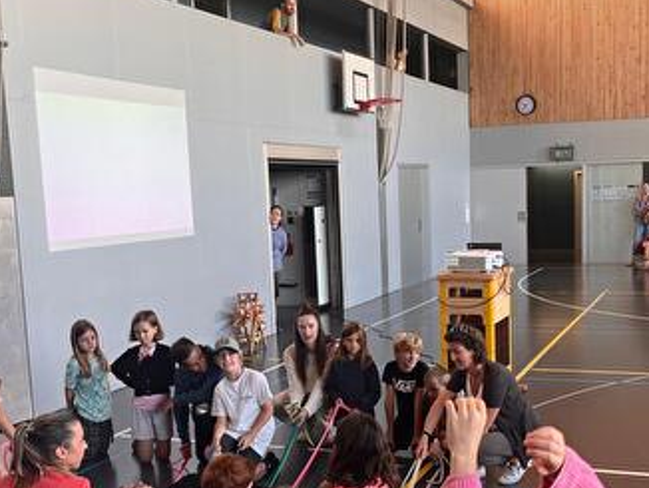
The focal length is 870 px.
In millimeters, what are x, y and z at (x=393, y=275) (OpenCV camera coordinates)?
(1217, 564, 15322)

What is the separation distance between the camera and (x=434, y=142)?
17.6 metres

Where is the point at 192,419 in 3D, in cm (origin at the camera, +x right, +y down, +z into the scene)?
(-98, 131, 655)

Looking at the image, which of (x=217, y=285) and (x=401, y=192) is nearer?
(x=217, y=285)

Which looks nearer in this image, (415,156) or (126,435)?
(126,435)

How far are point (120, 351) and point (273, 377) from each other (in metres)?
1.51

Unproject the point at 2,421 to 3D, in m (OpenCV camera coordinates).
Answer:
(-1.58, 0.88, 4.42)

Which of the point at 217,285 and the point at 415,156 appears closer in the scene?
the point at 217,285

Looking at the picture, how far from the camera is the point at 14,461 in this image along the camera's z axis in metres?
3.38

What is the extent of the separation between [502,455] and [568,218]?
1504 centimetres

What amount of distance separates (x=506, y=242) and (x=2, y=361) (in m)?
14.3

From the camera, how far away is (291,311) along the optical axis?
12963 mm

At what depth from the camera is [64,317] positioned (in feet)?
26.6

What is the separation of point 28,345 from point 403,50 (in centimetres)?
964

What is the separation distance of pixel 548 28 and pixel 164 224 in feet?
39.9

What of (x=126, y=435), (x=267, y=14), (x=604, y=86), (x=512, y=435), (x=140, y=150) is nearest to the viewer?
(x=512, y=435)

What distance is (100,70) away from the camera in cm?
870

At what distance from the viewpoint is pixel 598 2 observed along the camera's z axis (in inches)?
721

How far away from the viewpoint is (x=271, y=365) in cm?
942

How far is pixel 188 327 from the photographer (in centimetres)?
993

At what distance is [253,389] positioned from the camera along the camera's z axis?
5683 mm

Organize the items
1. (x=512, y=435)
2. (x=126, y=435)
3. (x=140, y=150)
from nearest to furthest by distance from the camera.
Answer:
1. (x=512, y=435)
2. (x=126, y=435)
3. (x=140, y=150)

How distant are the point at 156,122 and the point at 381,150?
611cm
